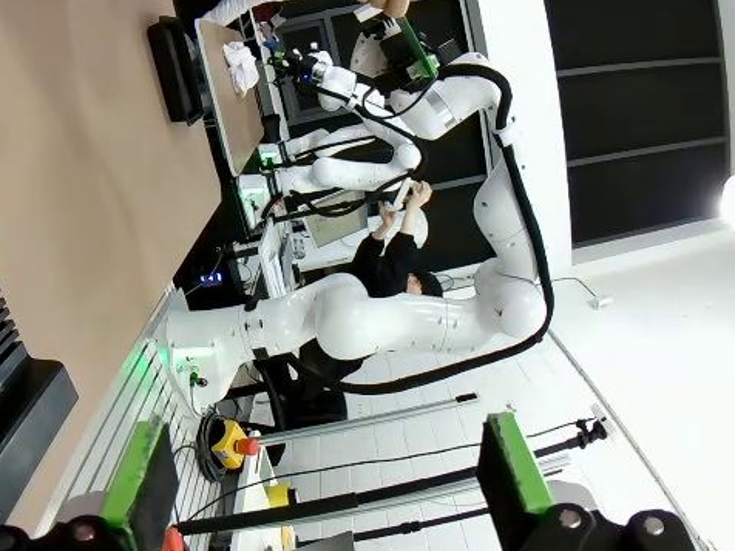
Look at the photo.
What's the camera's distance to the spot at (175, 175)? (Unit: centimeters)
I'd estimate 82 centimeters.
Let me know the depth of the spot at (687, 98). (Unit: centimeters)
Approximately 503 centimeters.
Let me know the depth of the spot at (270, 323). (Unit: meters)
It's 1.03 meters away.
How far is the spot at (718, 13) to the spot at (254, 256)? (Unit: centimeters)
They're about 553 centimeters apart.
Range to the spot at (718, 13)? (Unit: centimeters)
466 centimeters.
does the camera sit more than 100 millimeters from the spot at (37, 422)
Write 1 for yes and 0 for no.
1
